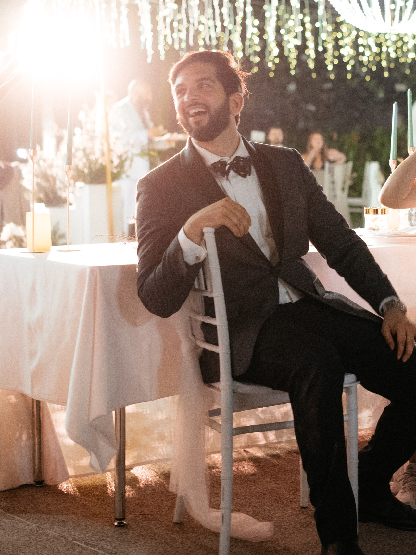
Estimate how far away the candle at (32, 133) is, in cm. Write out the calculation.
Edge pixels: (32, 80), (32, 150)
Physical size: about 22.4 cm
Size in the image = 150 - 80 = 70 px
Focal length: about 1270 px
Distance from the camera = focal length * physical size / size in the image = 1270 * 22.4 / 70 = 406.4 cm
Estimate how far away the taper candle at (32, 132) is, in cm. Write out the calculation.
Edge pixels: (32, 81), (32, 150)
Physical size: about 22.3 cm
Size in the image = 150 - 81 = 69 px
Distance from the camera = focal length * physical size / size in the image = 1270 * 22.3 / 69 = 410.4 cm
